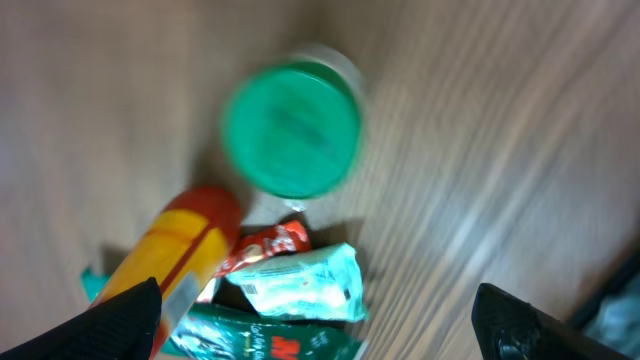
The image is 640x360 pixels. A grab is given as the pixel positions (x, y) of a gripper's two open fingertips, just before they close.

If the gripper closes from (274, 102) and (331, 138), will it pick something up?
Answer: No

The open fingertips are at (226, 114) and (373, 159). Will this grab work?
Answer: Yes

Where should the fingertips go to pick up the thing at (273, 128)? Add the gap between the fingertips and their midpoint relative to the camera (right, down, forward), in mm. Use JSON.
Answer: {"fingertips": [[234, 77], [367, 161]], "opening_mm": 85, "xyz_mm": [-8, -32, 177]}

